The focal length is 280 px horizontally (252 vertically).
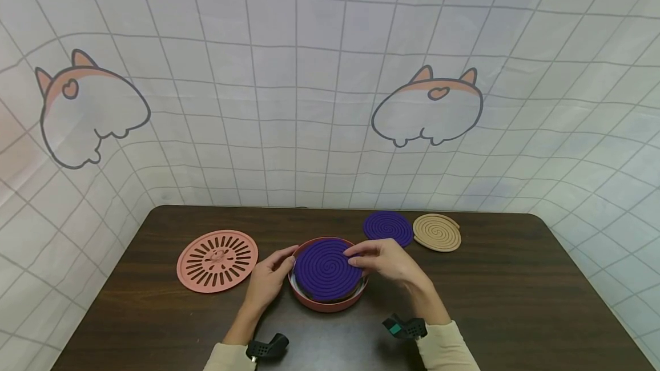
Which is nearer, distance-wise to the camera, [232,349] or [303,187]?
[232,349]

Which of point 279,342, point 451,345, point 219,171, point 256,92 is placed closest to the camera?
point 451,345

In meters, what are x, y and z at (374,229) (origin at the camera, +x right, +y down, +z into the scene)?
(0.109, 0.118, 0.686)

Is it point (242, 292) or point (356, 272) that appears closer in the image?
point (356, 272)

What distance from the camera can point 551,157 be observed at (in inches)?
24.03

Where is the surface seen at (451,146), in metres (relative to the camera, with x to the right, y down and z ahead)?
(0.256, -0.090, 0.598)

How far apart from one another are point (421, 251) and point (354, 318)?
0.23m

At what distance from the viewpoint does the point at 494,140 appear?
1.920ft

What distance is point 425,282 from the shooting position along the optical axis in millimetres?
443

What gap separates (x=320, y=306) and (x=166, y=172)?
46.8cm

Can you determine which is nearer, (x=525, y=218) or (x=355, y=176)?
(x=355, y=176)

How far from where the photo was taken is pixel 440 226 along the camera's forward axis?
0.70 metres

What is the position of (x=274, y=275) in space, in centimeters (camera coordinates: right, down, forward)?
(-10.0, 18.2, 51.3)

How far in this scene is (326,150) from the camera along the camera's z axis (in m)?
0.60

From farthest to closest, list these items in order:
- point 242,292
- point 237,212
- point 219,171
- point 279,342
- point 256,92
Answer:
point 237,212
point 219,171
point 242,292
point 256,92
point 279,342

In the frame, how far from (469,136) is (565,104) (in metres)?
0.17

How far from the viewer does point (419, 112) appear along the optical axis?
1.724 feet

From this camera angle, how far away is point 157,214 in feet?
2.30

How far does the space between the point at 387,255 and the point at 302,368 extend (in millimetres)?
248

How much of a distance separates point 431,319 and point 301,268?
0.783 ft

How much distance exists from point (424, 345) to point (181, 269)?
1.585 ft

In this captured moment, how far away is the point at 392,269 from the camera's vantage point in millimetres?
460

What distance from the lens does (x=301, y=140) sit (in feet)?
1.90
